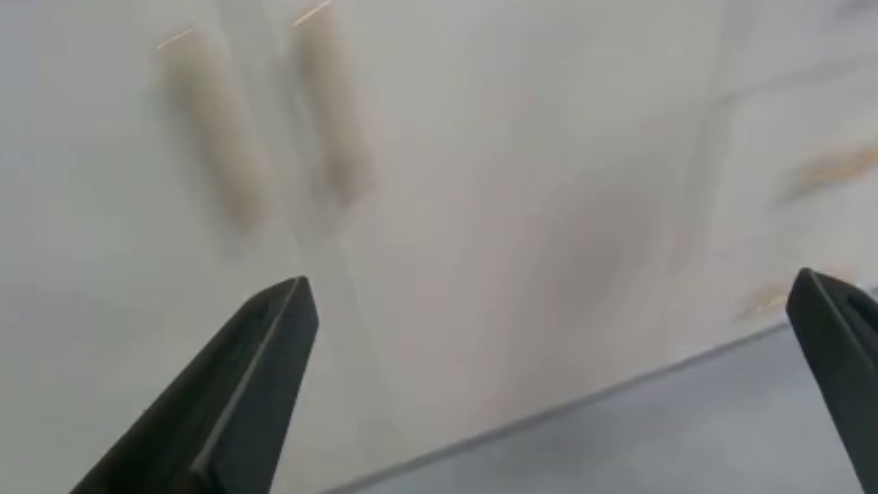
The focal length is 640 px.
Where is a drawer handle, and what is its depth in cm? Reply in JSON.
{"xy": [319, 48], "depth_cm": 42.8}
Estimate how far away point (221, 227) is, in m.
0.49
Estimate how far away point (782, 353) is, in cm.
109.3
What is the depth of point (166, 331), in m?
0.54
